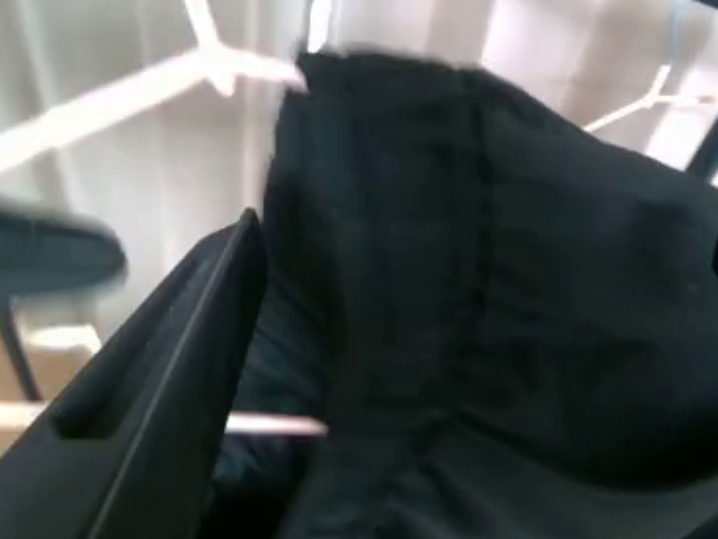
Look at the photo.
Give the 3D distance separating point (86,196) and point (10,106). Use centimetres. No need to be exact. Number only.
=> 17
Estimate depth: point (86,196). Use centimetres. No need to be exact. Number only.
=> 109
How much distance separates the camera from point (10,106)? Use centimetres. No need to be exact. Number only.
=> 102
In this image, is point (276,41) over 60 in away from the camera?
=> nope
